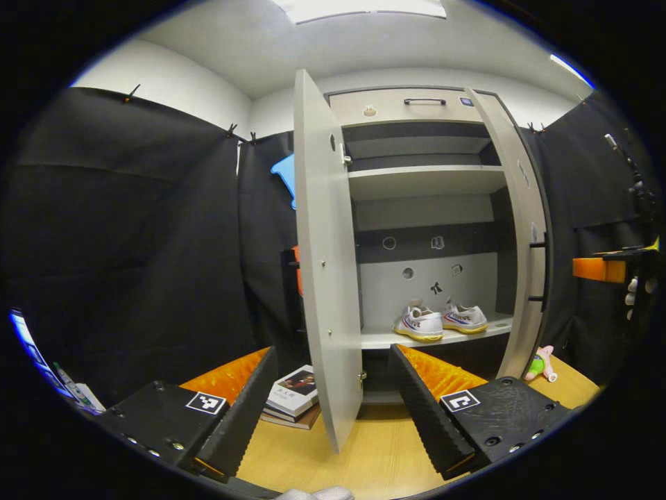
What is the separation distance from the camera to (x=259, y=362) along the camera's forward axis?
11.8 cm

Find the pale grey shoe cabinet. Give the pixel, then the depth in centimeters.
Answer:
(422, 182), 51.9 centimeters

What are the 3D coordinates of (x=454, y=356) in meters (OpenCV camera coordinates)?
(0.398, 0.397, 0.569)

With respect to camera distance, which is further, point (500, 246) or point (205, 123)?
point (205, 123)

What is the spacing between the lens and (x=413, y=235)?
666 mm

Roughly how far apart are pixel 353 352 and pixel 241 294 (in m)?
0.718

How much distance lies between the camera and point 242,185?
3.306 ft

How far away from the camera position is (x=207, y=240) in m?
0.806

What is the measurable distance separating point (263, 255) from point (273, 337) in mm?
453

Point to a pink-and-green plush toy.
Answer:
(540,364)

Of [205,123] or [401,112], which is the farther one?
[205,123]

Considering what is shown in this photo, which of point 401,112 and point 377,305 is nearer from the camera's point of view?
point 401,112

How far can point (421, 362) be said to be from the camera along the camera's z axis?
11.3 cm

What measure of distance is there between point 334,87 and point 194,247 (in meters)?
1.727

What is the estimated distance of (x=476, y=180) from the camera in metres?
0.482

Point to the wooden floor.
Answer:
[374,451]

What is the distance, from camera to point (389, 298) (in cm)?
67.8

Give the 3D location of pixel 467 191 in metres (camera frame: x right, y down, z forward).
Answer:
(0.425, -0.211, 0.585)

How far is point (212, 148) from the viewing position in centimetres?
83.0

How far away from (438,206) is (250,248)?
819 mm
